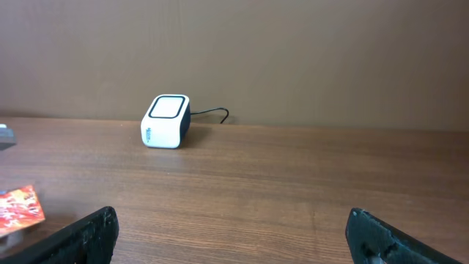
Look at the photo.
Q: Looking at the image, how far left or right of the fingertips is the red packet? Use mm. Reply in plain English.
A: Lining my fingers up with the red packet takes a sideways move of 277 millimetres to the left.
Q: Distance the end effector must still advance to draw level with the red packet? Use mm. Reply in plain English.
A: Looking down the gripper's axis, the fingertips are behind the red packet by 163 millimetres.
